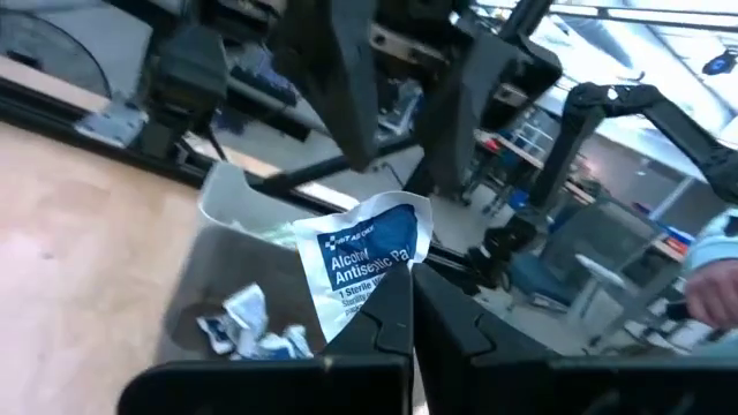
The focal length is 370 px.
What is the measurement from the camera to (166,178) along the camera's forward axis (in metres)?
0.480

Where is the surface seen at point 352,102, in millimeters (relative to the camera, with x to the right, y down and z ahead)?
(-7, -40, 138)

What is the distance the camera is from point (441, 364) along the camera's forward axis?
74 mm

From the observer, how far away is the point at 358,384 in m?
0.035

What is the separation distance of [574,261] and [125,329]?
8.192 ft

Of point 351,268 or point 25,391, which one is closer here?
point 351,268

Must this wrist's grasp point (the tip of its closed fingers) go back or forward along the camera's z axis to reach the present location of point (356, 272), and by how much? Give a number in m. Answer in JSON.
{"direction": "forward", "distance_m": 0.022}

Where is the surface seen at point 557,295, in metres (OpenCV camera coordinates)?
(1.026, 0.467, 2.058)

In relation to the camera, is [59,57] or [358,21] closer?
[358,21]

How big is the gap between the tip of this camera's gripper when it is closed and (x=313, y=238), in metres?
0.043

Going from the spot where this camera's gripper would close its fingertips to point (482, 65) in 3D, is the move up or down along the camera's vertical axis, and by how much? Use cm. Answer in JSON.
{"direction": "up", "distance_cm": 8.7}

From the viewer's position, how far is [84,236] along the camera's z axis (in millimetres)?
337

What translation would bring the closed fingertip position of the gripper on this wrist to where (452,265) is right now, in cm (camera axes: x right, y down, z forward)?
(14.0, 8.2, 58.8)

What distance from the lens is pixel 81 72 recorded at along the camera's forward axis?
1515mm

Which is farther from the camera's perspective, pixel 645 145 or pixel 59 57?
pixel 645 145

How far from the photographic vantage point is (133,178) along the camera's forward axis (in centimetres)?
44.7

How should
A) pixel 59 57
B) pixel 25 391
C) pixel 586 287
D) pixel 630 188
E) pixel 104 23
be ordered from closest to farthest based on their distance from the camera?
1. pixel 25 391
2. pixel 59 57
3. pixel 586 287
4. pixel 104 23
5. pixel 630 188

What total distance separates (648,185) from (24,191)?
4.654 m

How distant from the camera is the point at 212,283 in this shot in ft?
1.112

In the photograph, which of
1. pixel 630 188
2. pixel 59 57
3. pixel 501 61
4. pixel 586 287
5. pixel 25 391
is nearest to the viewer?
pixel 501 61

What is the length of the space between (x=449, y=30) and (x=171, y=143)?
1.402 ft

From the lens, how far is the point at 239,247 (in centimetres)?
32.7

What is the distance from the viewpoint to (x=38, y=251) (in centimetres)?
30.1

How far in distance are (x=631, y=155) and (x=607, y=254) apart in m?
2.319

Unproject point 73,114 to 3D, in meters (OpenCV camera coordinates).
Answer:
(-0.373, -0.121, 0.460)

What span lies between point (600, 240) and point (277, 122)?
222.8 centimetres

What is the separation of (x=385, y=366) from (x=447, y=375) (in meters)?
0.040
